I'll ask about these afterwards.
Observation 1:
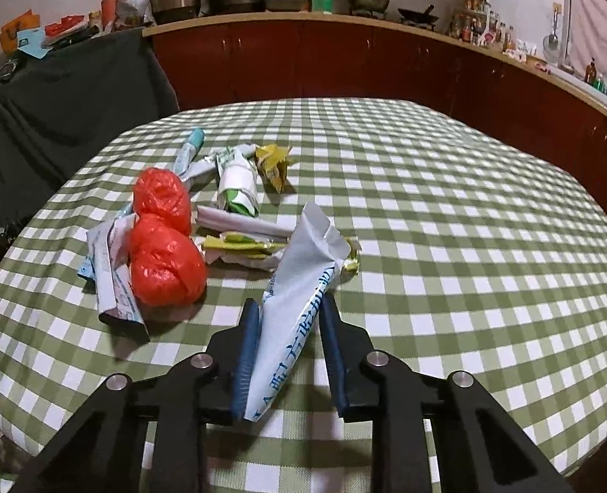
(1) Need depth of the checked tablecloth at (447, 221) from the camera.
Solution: About 8.8 inches
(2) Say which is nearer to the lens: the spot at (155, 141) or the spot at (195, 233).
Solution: The spot at (195, 233)
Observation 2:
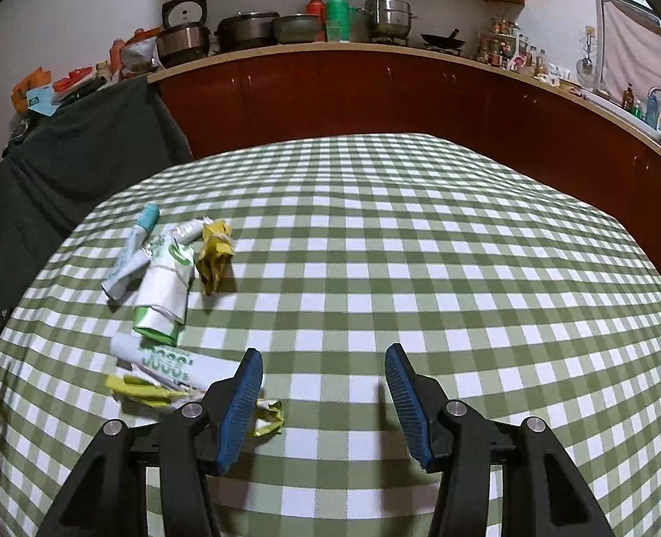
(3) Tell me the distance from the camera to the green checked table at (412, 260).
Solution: About 7.9 inches
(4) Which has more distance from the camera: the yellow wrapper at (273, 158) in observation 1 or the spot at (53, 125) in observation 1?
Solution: The spot at (53, 125) in observation 1
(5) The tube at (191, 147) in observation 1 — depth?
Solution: About 10.7 inches
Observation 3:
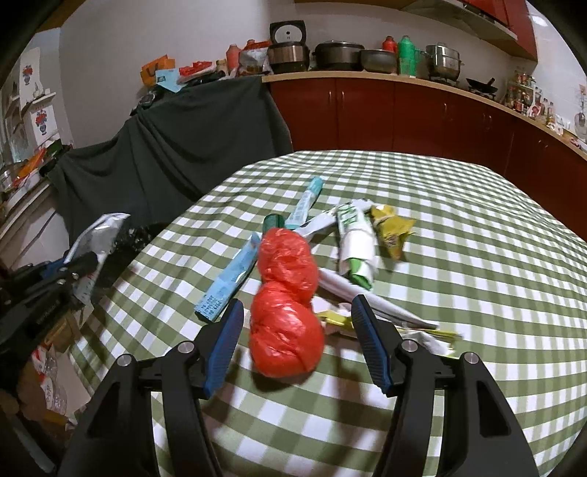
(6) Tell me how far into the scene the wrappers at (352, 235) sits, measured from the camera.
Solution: About 7.0 inches
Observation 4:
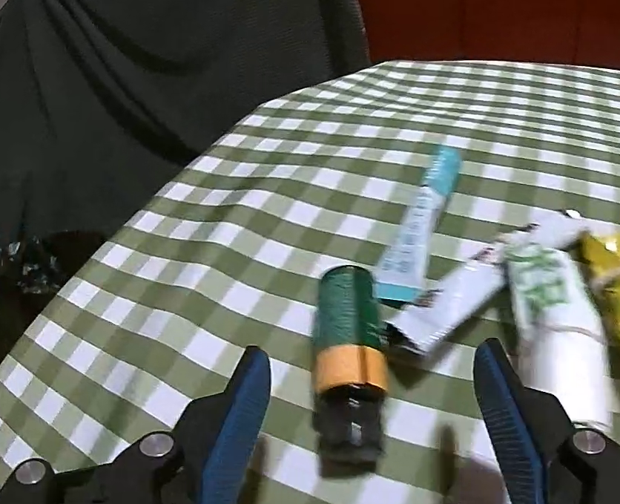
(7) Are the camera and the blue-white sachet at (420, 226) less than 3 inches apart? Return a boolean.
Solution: False
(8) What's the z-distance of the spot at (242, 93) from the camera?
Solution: About 50.3 inches
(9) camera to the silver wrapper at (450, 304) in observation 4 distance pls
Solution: About 6.0 inches
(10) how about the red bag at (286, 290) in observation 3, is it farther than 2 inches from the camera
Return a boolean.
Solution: True
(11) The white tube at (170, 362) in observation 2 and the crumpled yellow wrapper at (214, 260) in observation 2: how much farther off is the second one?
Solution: About 1.7 inches
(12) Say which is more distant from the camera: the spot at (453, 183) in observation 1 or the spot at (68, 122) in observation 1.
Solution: The spot at (68, 122) in observation 1
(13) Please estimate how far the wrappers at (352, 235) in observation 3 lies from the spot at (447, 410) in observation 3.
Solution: About 5.7 inches
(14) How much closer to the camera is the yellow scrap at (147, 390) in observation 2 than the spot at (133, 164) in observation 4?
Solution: 51.3 inches
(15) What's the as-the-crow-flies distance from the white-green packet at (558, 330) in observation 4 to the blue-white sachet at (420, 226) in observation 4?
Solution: About 3.2 inches
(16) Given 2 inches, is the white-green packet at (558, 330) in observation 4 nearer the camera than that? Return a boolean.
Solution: False
